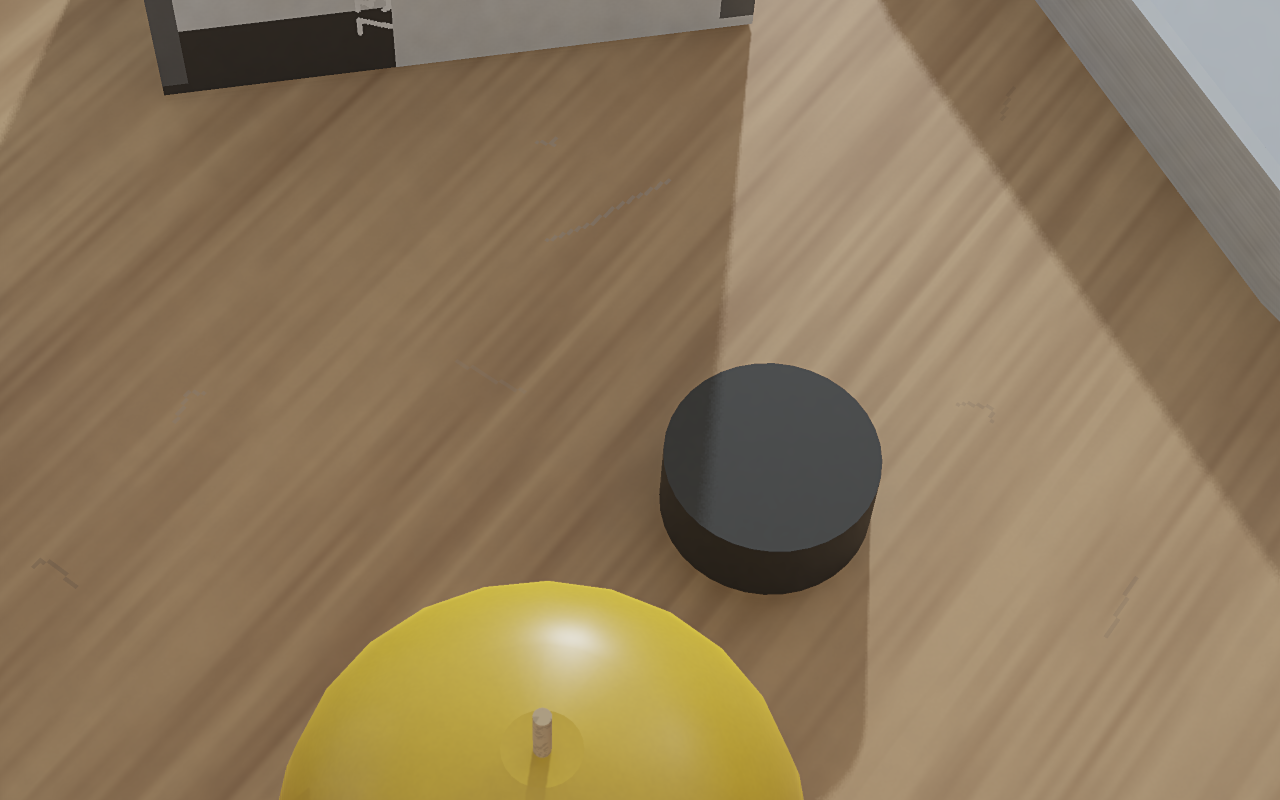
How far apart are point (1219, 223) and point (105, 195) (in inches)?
8.33

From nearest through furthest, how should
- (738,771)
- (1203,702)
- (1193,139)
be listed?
(738,771) → (1203,702) → (1193,139)

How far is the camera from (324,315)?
1.390 ft

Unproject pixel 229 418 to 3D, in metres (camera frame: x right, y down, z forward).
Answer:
(-0.073, 0.003, 0.411)

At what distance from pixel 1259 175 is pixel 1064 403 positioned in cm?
5.4

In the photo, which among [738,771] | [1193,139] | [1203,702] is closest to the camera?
[738,771]

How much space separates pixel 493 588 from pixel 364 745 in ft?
0.107

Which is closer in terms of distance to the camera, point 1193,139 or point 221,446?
point 221,446

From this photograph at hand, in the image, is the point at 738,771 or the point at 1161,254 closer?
the point at 738,771

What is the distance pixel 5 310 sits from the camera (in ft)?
1.383

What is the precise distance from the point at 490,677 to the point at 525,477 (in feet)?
0.328

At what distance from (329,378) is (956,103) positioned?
137mm

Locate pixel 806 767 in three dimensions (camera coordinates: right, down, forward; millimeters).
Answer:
(27, 61, 379)

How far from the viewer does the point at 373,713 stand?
0.312m

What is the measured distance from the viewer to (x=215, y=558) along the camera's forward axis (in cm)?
39.6

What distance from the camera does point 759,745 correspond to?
31.8 cm

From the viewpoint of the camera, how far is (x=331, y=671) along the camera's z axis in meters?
0.385

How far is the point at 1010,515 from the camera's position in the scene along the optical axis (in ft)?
1.333

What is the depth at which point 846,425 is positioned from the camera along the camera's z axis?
0.396 meters

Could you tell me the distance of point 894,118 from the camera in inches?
17.85

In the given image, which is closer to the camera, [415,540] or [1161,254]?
[415,540]

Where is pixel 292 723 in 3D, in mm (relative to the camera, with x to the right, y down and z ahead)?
(-57, 54, 380)

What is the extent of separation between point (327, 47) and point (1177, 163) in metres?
0.166
